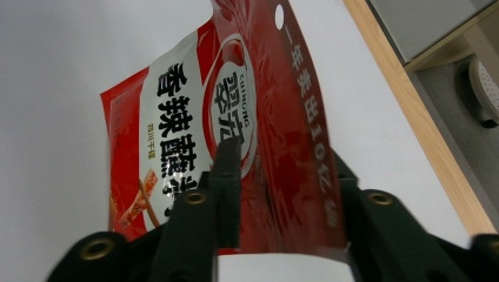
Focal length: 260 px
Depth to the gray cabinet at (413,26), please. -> 126.1 cm
